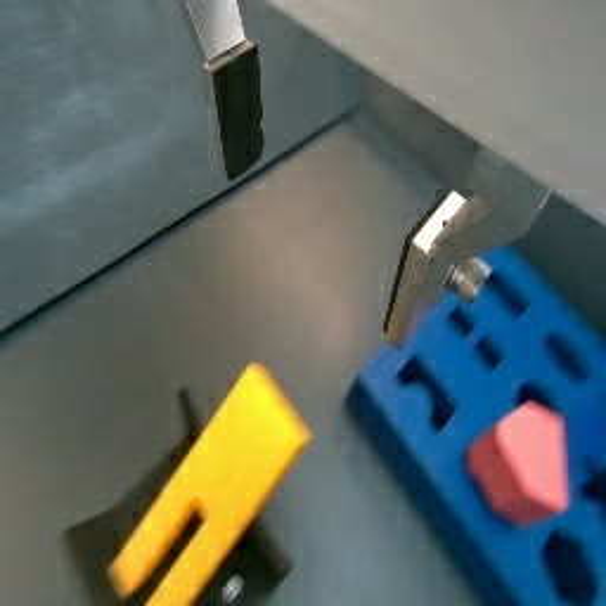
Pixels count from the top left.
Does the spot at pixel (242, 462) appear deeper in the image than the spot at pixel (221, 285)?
no
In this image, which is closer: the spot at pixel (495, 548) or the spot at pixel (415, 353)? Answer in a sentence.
Pretty sure it's the spot at pixel (495, 548).
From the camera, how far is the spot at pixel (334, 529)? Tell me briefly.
About 12.3 in from the camera.
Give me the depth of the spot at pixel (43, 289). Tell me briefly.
Approximately 13.9 in.
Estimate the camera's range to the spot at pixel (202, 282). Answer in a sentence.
It's about 15.7 in away.
